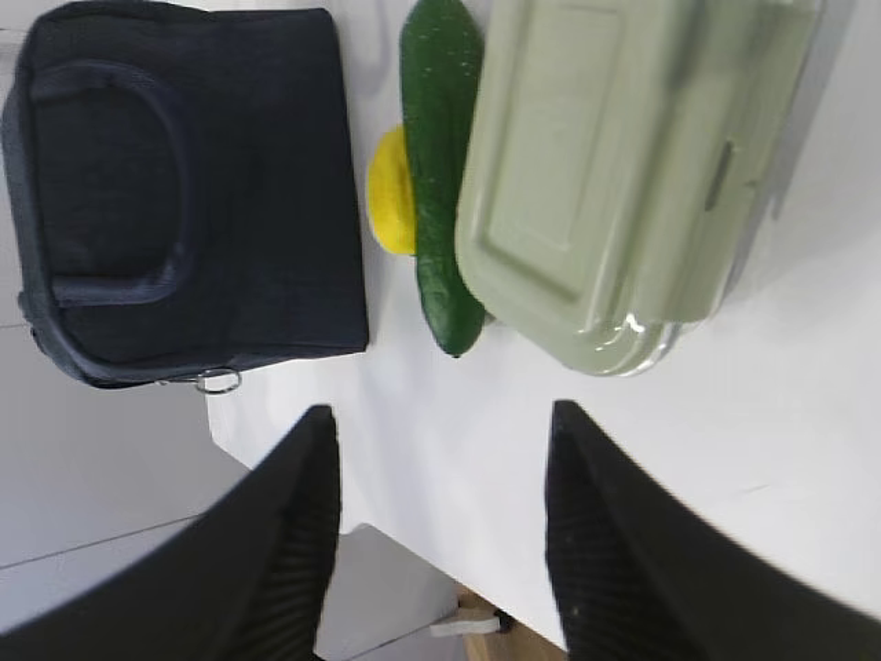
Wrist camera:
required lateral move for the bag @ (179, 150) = left
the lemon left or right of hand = left
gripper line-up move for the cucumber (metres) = right: 0.007, up: 0.055
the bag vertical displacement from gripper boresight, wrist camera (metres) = up: 0.003
